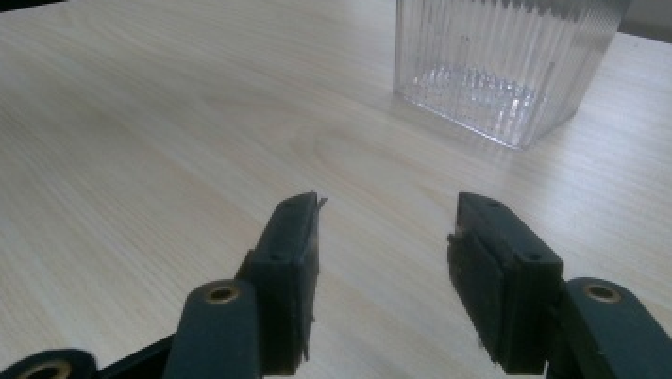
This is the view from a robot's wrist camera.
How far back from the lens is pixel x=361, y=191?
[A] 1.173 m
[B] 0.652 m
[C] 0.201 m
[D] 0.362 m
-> [C]
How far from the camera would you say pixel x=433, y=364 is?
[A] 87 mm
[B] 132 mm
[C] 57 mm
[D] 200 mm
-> [B]
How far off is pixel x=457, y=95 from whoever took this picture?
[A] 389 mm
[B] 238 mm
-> [B]
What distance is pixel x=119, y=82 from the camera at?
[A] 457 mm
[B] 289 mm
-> [B]
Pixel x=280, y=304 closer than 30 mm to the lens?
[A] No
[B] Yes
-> [A]
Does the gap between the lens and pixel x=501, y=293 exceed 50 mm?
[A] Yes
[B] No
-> [A]
